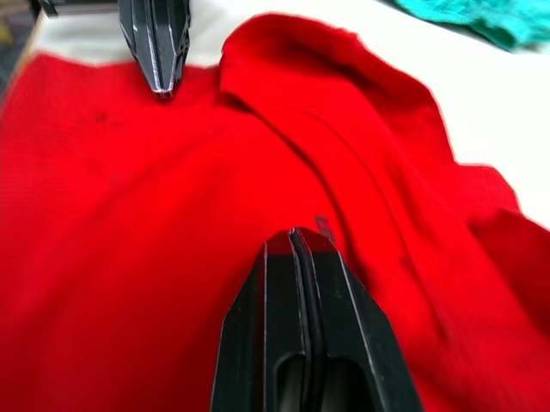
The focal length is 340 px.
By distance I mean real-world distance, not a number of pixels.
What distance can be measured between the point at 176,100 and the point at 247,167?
5.2 centimetres

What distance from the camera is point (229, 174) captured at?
0.397 ft

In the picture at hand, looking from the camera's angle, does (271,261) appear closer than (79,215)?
Yes

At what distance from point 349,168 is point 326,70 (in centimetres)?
6.4

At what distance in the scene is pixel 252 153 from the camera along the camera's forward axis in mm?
132

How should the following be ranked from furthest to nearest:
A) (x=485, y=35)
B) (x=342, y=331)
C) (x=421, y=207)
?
(x=485, y=35)
(x=421, y=207)
(x=342, y=331)

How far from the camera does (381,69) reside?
0.166 metres

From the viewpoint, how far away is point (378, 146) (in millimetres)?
140

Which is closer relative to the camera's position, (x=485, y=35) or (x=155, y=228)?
(x=155, y=228)

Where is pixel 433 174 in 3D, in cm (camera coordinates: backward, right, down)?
(-15.1, 7.1, -1.3)

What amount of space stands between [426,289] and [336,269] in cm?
4.5

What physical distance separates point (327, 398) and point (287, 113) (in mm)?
117

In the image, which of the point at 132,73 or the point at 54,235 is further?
the point at 132,73

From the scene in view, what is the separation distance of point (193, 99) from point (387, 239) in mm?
103

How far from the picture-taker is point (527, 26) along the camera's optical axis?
1.022 ft

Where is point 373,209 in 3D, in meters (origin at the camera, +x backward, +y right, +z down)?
(-0.121, 0.035, 0.002)

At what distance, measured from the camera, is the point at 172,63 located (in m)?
0.147

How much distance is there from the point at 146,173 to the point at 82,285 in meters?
0.042

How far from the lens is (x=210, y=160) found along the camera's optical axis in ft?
0.411

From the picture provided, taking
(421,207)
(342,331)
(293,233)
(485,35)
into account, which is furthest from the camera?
(485,35)

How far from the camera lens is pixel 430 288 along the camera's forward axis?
0.100 m

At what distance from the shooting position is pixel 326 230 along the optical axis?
0.380ft

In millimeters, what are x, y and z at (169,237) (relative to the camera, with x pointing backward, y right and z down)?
(-102, -32, 10)
